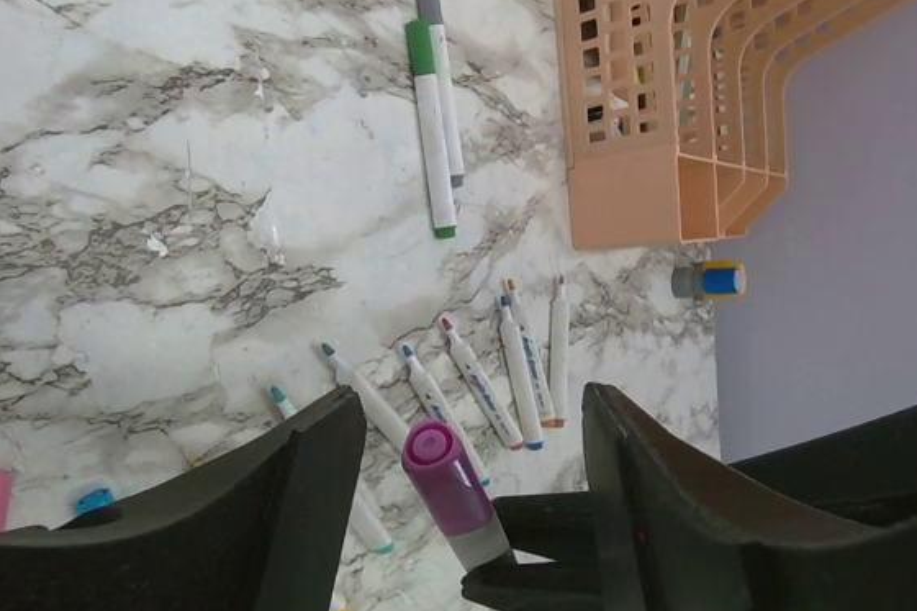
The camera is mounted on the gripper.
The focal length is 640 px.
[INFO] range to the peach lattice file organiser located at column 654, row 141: 0.455 m
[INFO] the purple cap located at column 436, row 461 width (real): 0.012 m
